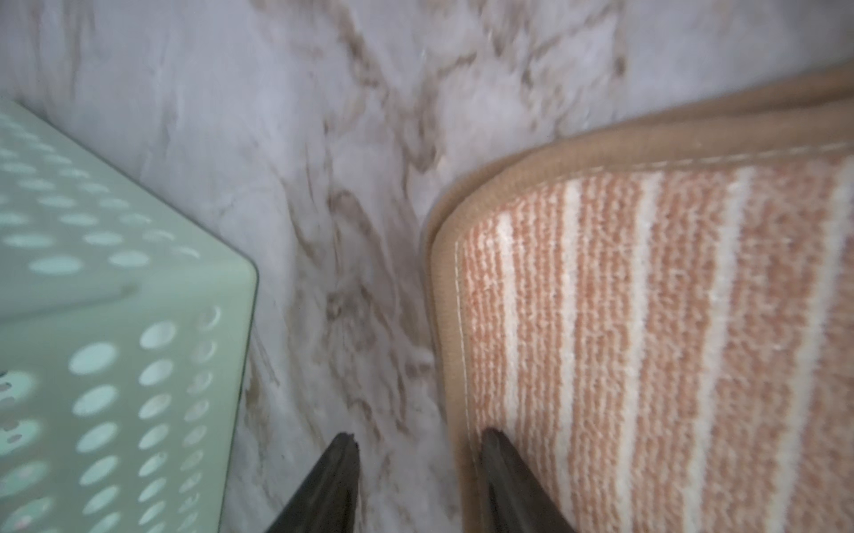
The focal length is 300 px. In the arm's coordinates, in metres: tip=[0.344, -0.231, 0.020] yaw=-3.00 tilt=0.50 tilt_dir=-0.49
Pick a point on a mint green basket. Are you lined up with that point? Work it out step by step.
Mint green basket: pixel (126, 293)
Spot straight below the gripper: (431, 428)
Offset right in the picture: about -0.070 m
Offset up in the picture: about 0.047 m
Picture right, in the arm's axes = (cos(yaw), sin(yaw)) = (cos(-3.00), sin(-3.00)) = (-0.990, -0.141)
Picture up, in the arm's axes = (-sin(yaw), cos(yaw)) = (0.141, -0.990)
Move = offset right * picture right + offset up * picture up = -0.070 * (-0.990, -0.141) + 0.047 * (0.141, -0.990) = (0.076, -0.037) m
Target = tip + move = (0.344, -0.231) + (0.076, -0.037) = (0.420, -0.268) m
Length of the move = sqrt(0.076^2 + (-0.037)^2) = 0.085 m
Lined up (within 0.02 m)? 0.085 >= 0.02, so no
